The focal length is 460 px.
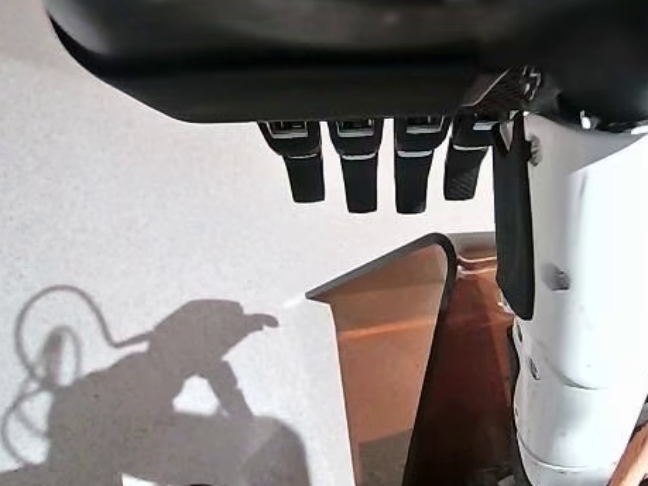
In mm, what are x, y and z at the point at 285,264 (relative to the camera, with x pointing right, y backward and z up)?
(-53, -665, -32)

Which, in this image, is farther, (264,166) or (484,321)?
(264,166)

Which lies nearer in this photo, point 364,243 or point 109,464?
point 109,464

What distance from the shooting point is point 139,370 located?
555 millimetres

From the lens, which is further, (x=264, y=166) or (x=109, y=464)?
(x=264, y=166)

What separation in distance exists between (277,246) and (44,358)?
293mm

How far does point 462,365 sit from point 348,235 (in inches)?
13.92

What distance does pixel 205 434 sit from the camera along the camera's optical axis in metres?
0.550

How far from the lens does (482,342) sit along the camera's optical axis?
39.7 centimetres

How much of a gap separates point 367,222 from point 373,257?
0.061 m

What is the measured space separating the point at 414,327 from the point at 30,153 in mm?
559

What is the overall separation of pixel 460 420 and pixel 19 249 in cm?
51.9

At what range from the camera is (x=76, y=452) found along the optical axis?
1.667 ft

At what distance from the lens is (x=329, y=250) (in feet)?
2.283

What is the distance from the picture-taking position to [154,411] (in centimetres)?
54.3

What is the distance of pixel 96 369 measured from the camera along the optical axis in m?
0.543

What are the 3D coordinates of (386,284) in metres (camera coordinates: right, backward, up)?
(0.098, -0.707, -0.066)

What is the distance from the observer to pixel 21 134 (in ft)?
2.029

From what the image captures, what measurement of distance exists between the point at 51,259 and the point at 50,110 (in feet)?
0.674

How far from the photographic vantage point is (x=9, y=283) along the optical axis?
550mm

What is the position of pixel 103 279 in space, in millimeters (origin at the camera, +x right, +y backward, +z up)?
(-258, -582, -43)
